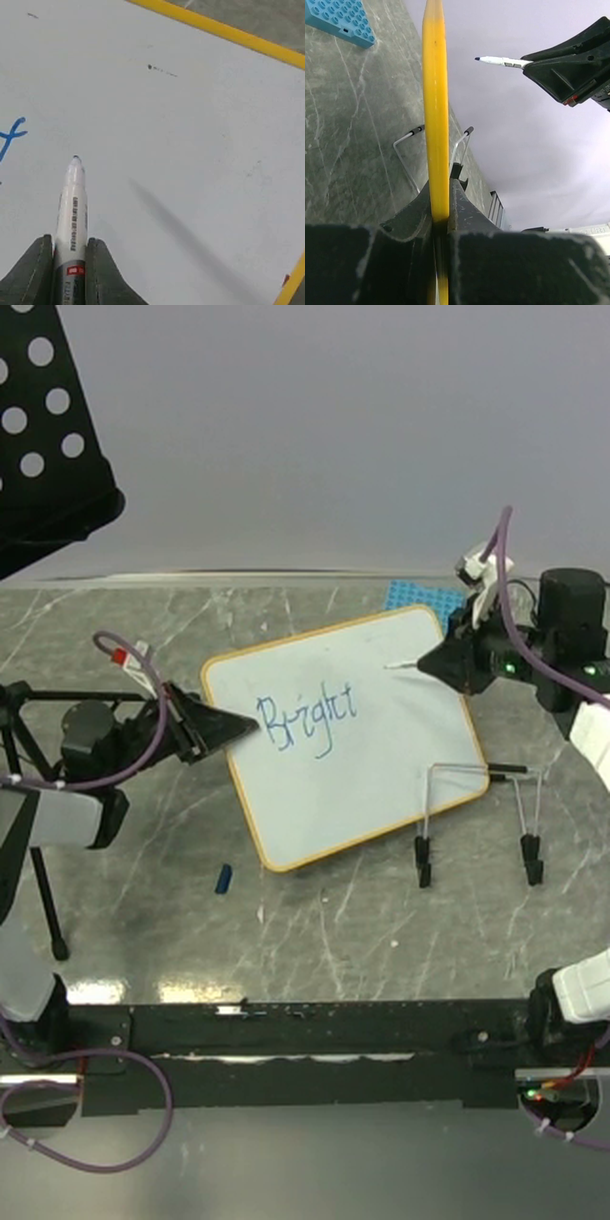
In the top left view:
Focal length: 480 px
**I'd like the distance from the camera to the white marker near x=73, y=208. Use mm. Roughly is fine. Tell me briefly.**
158 millimeters, roughly.

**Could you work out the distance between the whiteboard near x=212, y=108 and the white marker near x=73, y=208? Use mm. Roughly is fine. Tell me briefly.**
The distance is about 101 millimeters.

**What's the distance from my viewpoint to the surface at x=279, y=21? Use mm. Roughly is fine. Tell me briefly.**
Roughly 451 millimeters from the viewpoint.

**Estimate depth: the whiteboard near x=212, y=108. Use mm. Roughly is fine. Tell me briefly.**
233 millimeters, roughly.

